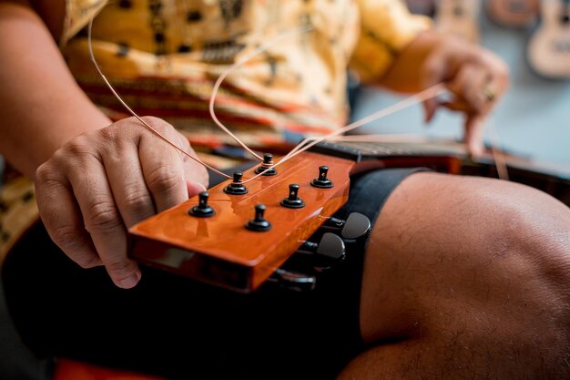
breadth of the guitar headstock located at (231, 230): 64 mm.
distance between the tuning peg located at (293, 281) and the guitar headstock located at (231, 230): 49 mm.
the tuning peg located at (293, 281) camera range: 421 mm.
